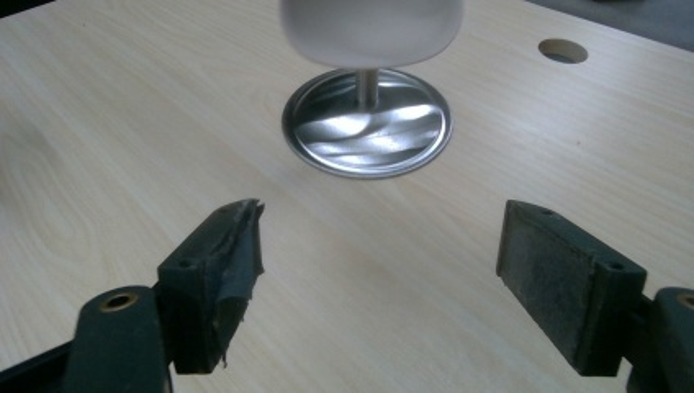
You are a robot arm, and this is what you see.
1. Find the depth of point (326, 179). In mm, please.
approximately 277 mm
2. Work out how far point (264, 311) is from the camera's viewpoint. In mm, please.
approximately 216 mm
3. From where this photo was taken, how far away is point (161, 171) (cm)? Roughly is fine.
approximately 29 cm
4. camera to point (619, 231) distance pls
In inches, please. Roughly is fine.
approximately 10 in
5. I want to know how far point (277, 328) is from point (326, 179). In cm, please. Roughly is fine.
approximately 12 cm
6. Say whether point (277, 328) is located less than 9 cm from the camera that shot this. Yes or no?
no
